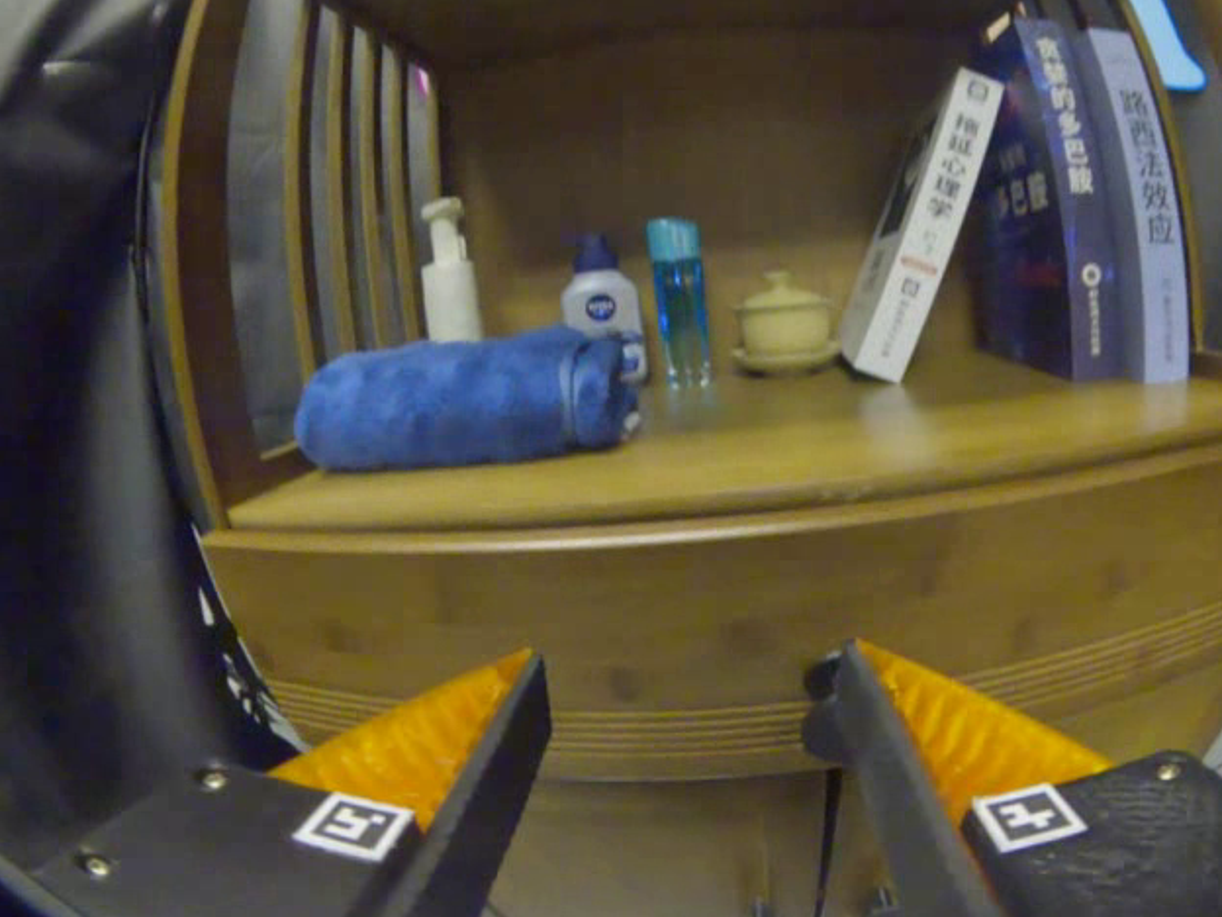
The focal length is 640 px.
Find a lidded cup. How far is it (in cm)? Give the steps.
Location: (784, 322)
Endpoints: (737, 323), (835, 323)
Size in pixels = 835 - 737 = 98 px
Real size ≈ 7.3 cm
Distance = focal length * real size / size in pixels = 640 * 7.3 / 98 = 47.7 cm
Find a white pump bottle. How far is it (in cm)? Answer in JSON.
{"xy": [447, 277], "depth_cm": 45.8}
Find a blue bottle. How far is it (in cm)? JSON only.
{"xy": [678, 300], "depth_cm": 48.0}
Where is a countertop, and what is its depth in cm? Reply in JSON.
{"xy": [921, 437], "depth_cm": 26.5}
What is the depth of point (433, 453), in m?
0.287
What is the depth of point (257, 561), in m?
0.224
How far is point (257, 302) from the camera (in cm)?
56.9
